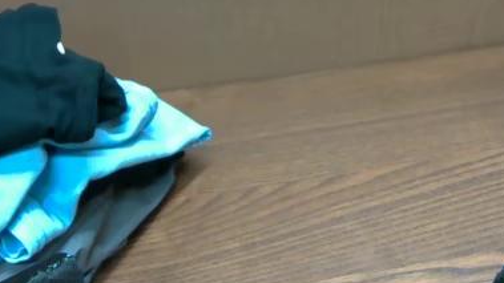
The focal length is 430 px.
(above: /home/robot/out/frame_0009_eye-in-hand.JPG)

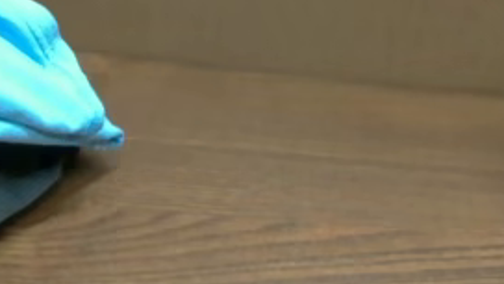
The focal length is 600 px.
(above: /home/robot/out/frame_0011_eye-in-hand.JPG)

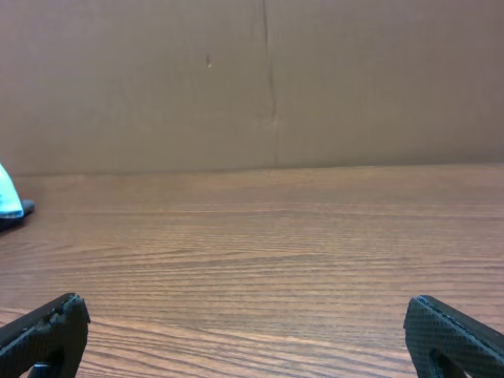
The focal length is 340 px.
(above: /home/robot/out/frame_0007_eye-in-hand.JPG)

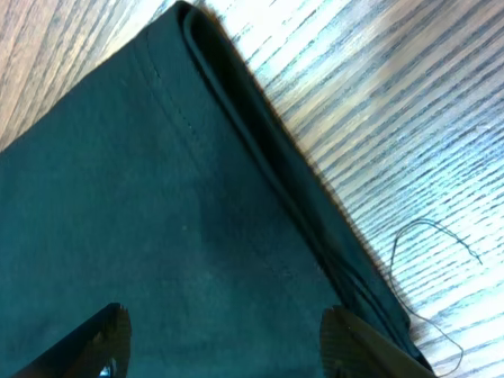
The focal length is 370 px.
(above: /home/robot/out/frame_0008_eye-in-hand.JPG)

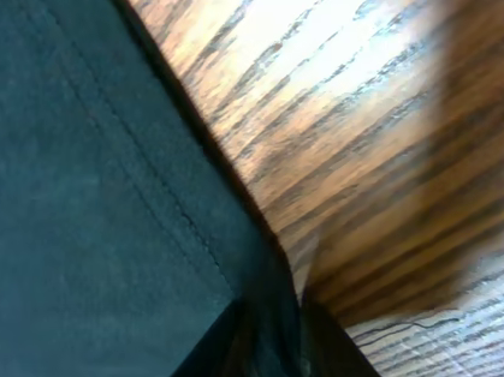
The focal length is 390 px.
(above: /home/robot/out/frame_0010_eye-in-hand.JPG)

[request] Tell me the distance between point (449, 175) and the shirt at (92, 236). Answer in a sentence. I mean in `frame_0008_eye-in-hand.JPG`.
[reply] A string stretched from point (449, 175) to the shirt at (92, 236) would measure 0.158 metres.
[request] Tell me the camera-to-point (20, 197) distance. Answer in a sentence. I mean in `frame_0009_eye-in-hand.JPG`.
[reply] Looking through the camera, point (20, 197) is about 0.265 metres away.
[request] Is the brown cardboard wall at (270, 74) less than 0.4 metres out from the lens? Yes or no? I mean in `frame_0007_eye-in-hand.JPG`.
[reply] No
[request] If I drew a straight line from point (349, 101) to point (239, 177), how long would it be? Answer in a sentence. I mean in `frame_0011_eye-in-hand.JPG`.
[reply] A string stretched from point (349, 101) to point (239, 177) would measure 0.189 metres.
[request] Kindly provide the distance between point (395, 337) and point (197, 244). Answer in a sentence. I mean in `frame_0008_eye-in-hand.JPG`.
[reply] Point (395, 337) and point (197, 244) sit about 0.092 metres from each other.
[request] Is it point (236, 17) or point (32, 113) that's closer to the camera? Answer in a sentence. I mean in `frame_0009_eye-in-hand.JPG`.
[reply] Weighing point (236, 17) against point (32, 113) for camera distance, the nearer is point (32, 113).
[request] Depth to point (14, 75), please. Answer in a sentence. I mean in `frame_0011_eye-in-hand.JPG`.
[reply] The estimated depth of point (14, 75) from the camera is 0.316 metres.
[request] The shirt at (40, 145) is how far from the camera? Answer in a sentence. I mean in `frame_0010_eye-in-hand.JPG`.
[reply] Measured from the camera, the shirt at (40, 145) is 0.089 metres away.
